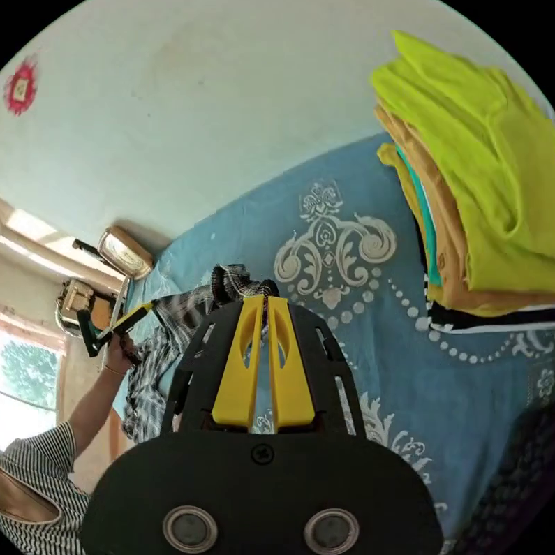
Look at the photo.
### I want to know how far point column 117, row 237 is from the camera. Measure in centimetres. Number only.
95.8

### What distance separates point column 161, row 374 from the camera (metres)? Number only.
0.628

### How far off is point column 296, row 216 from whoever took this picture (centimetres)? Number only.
51.9

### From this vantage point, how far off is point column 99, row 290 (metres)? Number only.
2.191

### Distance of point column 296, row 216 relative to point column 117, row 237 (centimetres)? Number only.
111.3

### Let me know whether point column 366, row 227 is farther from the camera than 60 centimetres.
No

